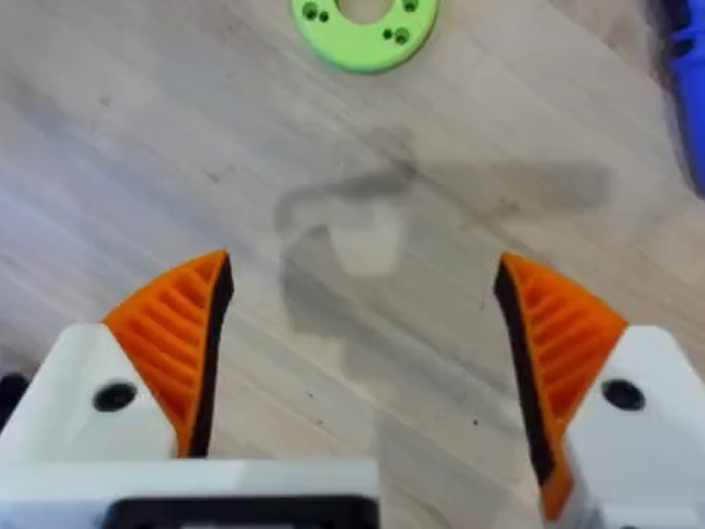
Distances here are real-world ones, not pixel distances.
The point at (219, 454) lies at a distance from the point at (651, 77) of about 41.6 centimeters.
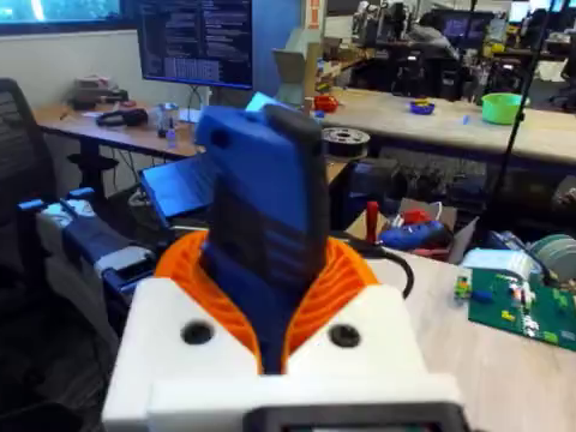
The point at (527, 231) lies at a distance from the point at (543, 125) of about 55.9 centimeters.
